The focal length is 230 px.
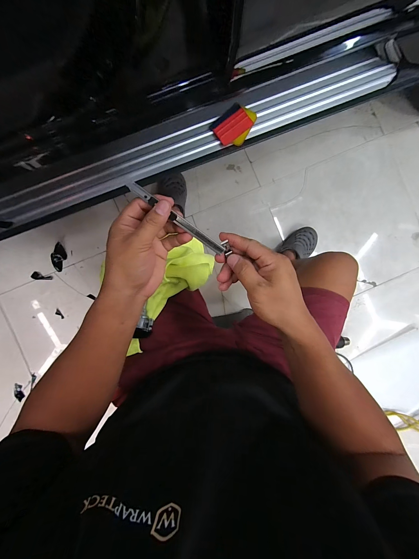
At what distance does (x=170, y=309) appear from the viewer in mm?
444

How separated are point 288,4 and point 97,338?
1122 millimetres

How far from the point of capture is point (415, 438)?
0.969m

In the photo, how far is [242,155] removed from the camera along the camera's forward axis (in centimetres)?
97.1

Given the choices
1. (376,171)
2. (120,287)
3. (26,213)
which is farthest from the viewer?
(376,171)

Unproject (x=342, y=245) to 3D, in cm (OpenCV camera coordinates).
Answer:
(56.8, -14.3, 98.3)

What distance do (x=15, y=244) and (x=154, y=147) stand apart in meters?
0.704

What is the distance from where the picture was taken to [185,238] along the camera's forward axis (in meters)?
0.287

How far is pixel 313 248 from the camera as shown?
0.937m

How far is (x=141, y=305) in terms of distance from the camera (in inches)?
11.54

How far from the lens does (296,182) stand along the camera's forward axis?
0.980 metres

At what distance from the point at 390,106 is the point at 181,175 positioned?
37.47 inches

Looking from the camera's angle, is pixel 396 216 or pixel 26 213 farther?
pixel 396 216

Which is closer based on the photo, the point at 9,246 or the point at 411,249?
the point at 9,246

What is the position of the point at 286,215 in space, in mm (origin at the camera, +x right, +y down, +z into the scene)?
(329, -273, 991)

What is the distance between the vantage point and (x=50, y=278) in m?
0.946

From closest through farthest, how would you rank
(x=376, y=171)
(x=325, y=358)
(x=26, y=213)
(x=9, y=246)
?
(x=325, y=358), (x=26, y=213), (x=9, y=246), (x=376, y=171)

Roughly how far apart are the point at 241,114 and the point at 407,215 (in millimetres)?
884

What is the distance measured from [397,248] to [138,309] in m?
1.165

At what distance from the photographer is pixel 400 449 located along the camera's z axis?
285mm

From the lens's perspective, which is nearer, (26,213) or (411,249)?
(26,213)

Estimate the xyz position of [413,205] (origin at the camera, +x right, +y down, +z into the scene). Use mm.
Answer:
(882, -321, 999)

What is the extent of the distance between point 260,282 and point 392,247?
41.57 inches
